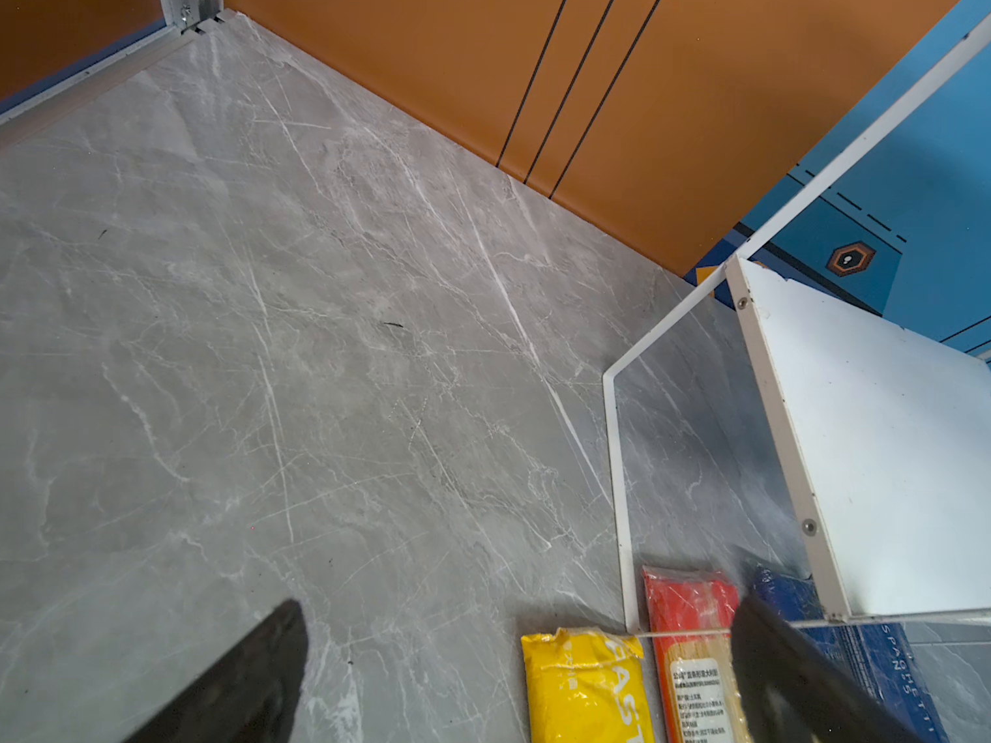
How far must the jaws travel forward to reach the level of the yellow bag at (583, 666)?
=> That'd be 101 mm.
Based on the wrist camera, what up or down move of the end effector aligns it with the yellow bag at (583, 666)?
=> Should be 181 mm down.
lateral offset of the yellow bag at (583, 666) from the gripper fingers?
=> I'd say 36 mm right.
